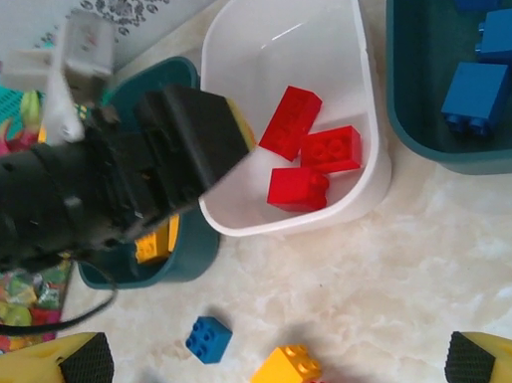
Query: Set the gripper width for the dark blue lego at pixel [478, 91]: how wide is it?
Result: about 39 mm
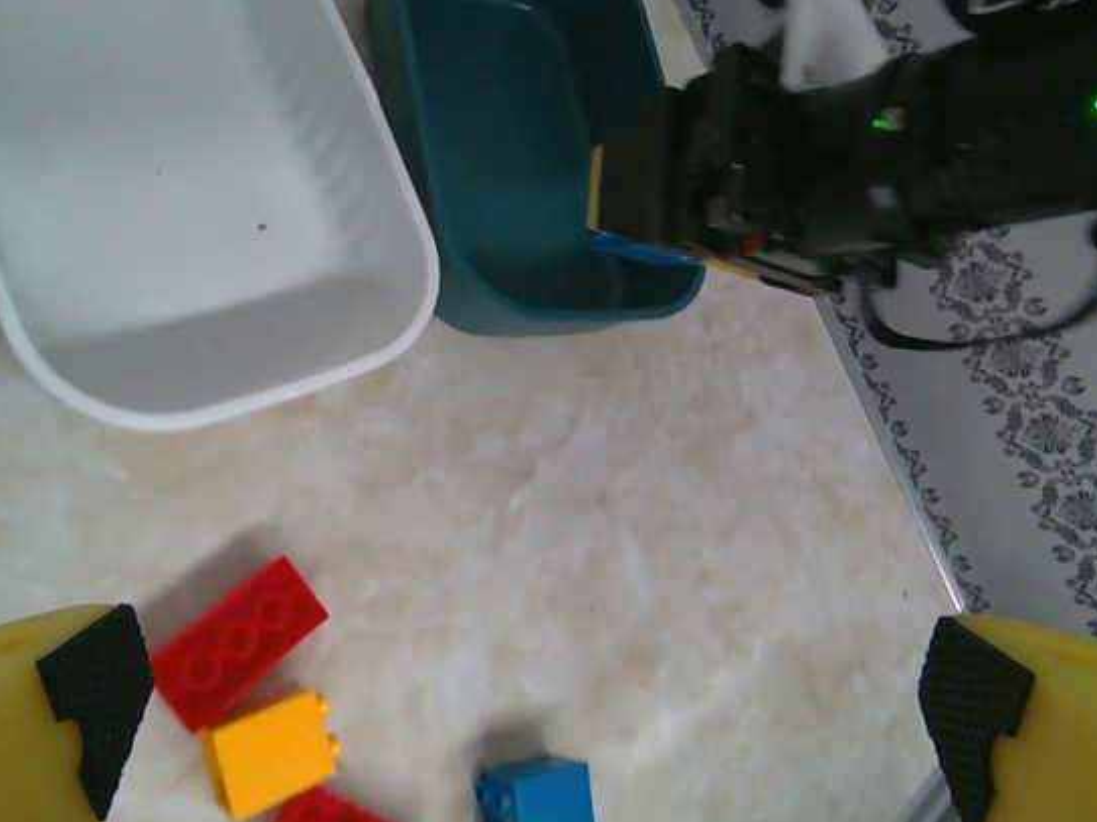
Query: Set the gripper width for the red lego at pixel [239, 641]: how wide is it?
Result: about 32 mm
